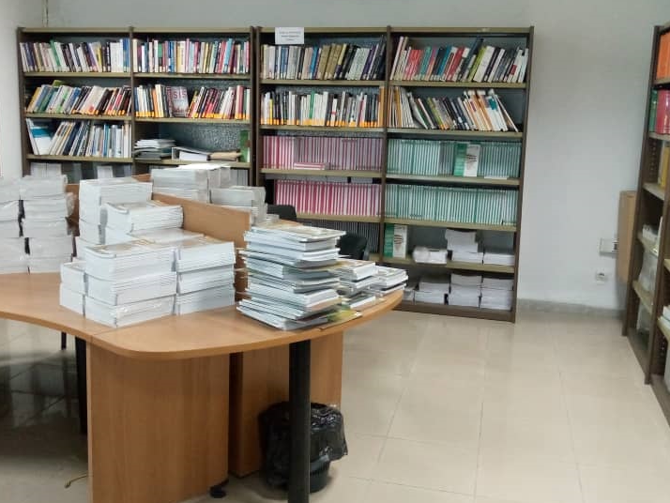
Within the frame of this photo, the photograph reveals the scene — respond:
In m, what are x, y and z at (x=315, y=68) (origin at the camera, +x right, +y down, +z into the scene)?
(-0.15, -1.40, 5.35)

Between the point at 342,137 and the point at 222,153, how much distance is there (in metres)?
0.97

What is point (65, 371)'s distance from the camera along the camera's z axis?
407 cm

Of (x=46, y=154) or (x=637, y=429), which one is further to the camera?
(x=46, y=154)

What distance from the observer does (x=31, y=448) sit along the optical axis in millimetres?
3178

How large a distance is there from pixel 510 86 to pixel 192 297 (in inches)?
129

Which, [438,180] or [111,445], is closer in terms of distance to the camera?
[111,445]

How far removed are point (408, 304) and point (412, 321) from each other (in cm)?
29

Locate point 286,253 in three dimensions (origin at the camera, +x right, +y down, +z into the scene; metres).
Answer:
(-0.16, 0.01, 2.38)

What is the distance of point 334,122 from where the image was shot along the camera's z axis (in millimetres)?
5410

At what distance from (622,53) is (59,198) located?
4.11m

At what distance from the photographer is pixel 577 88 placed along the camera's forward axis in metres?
5.32

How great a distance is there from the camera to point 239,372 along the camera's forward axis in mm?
2857

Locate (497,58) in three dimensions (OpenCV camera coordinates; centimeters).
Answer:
(116, -137, 505)

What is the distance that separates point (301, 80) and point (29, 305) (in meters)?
3.26

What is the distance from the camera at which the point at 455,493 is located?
9.67ft

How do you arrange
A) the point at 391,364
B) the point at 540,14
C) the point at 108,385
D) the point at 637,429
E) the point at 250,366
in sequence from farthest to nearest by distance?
the point at 540,14, the point at 391,364, the point at 637,429, the point at 250,366, the point at 108,385

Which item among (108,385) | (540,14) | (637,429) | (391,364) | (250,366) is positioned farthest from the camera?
(540,14)

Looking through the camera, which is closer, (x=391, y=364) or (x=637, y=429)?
(x=637, y=429)

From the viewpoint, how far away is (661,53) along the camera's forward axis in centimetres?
477

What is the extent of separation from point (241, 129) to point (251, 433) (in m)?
3.39

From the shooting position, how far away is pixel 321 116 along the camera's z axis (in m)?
5.42

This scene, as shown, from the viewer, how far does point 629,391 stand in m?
4.09
